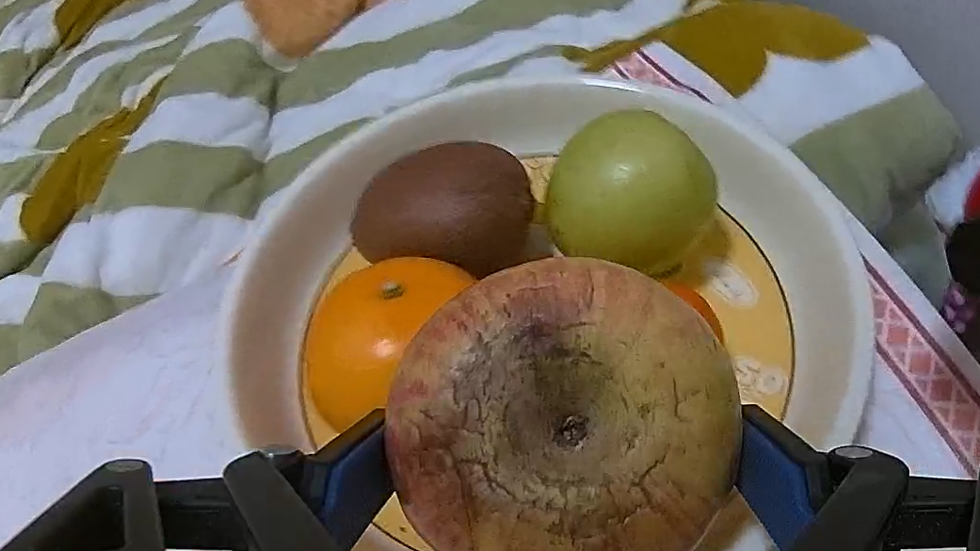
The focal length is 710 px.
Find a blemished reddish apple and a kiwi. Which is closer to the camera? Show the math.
Blemished reddish apple: at (566, 410), depth ≈ 12.0 cm
Kiwi: at (461, 205), depth ≈ 21.5 cm
Compare the depths: 12.0 < 21.5
Closer to the camera: blemished reddish apple
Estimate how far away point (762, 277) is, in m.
0.232
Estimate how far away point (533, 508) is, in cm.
11.6
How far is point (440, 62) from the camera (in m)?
0.645
